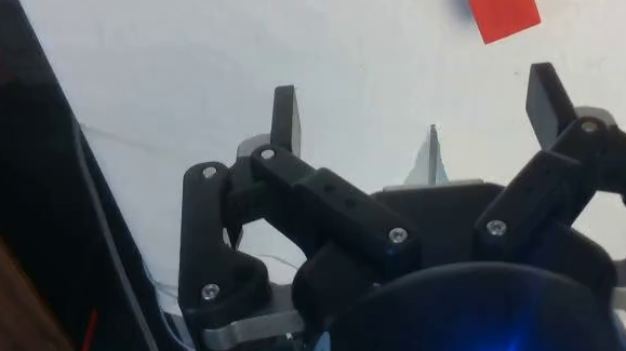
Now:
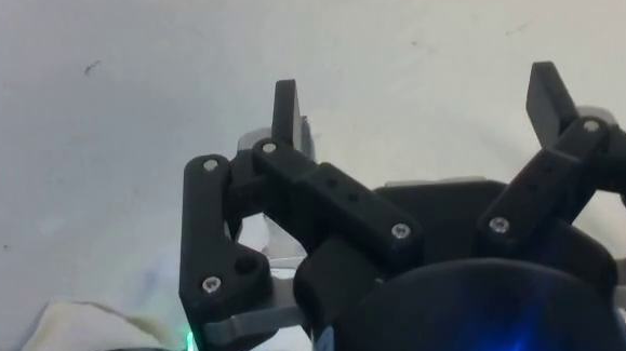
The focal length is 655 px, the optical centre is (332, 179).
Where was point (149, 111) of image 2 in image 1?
[325, 123]
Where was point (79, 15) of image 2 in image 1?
[287, 61]
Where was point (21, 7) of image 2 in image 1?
[252, 57]
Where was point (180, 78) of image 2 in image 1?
[347, 100]
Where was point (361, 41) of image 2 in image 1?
[476, 74]
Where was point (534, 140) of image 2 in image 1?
hidden
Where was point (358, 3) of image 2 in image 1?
[474, 49]
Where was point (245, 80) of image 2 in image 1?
[392, 101]
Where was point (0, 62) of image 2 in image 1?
[235, 91]
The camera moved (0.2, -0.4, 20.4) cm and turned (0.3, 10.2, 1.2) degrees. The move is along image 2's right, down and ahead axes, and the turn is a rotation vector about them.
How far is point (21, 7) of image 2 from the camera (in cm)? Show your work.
Same point in image 1: (252, 57)
Lens distortion: small
Corrected for the turn = (252, 57) rotated by (-0.3, -10.2, -1.2) degrees = (127, 59)
Shift in x = 127 - 21 = 106 px
Pixels from centre = 127 - 332 = -205 px
Depth = (focal length * move right - pixels from centre * move ahead) / shift = (655 * 0.2 - (-205) * 20.4) / 106 = (131 - (-4182)) / 106 = 4313 / 106 = 40.7 cm
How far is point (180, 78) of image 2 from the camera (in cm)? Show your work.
Same point in image 1: (347, 100)
Lens distortion: small
Corrected for the turn = (347, 100) rotated by (-0.3, -10.2, -1.2) degrees = (228, 103)
Shift in x = 228 - 180 = 48 px
Pixels from centre = 228 - 332 = -104 px
Depth = (focal length * move right - pixels from centre * move ahead) / shift = (655 * 0.2 - (-104) * 20.4) / 48 = (131 - (-2121.6)) / 48 = 2252.6 / 48 = 46.9 cm
